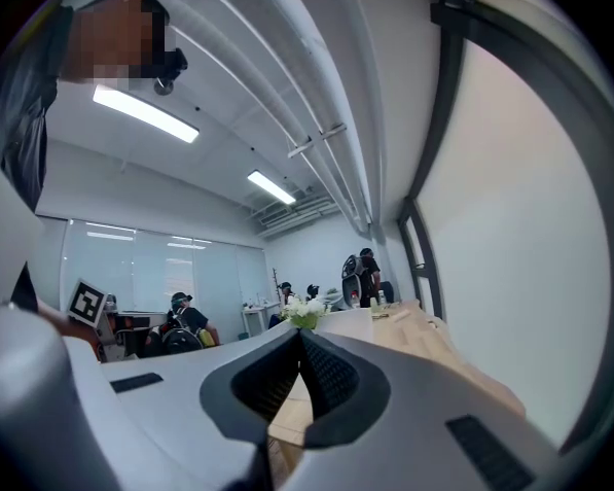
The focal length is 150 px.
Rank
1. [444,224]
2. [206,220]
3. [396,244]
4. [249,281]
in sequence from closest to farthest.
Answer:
[444,224] → [396,244] → [206,220] → [249,281]

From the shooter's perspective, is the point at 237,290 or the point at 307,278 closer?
the point at 237,290

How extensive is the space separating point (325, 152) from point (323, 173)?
1.646 m

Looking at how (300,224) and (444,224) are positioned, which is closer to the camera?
(444,224)

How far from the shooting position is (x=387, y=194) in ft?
4.689

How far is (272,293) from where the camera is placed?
4.307m

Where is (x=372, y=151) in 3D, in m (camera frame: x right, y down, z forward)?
(0.554, -0.789, 1.157)

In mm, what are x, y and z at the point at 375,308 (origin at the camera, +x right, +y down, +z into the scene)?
(590, 529, 1208)

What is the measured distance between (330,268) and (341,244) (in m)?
0.646

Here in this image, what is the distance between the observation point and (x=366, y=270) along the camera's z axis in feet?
6.999

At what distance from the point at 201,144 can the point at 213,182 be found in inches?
36.42

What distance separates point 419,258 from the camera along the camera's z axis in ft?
6.445

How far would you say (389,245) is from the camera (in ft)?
8.025

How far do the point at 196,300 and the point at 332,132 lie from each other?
314.7cm

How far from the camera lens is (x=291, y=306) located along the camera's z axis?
51.5 centimetres

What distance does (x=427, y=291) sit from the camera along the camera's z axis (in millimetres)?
1784

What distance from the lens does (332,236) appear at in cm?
390.2

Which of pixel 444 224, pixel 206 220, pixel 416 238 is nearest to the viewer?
pixel 444 224

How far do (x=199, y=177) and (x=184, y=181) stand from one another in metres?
0.571

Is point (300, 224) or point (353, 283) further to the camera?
point (300, 224)

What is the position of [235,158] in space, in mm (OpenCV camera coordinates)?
(-1222, -1519, 2343)

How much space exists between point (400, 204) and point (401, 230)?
72.0 cm

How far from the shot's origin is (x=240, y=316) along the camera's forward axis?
310.1cm
